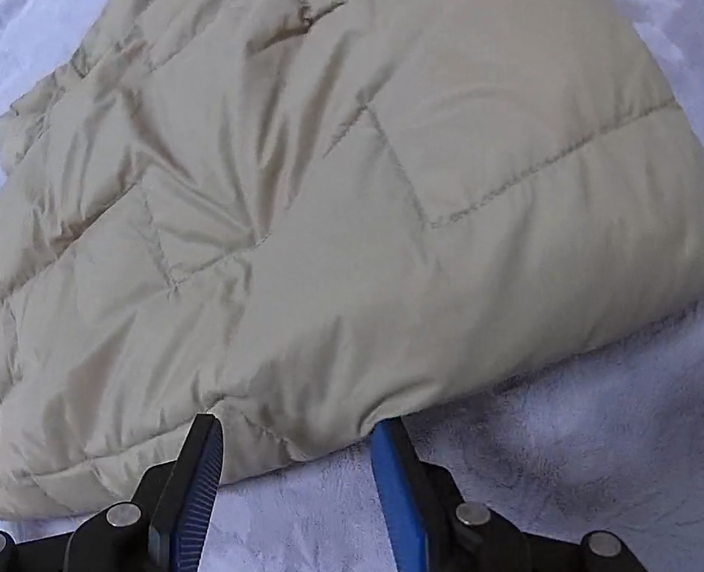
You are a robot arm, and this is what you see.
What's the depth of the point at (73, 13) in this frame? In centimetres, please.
The depth is 35.8 cm.
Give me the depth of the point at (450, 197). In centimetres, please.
Depth: 11.6 cm.
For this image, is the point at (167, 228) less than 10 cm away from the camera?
No
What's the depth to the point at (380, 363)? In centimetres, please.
That's 12.0 cm.
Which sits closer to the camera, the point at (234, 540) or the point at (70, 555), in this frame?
The closer one is the point at (70, 555).
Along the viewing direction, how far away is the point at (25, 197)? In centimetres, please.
It's roughly 23.3 cm from the lens.
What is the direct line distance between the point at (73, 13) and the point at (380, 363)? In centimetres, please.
About 49.0 cm.
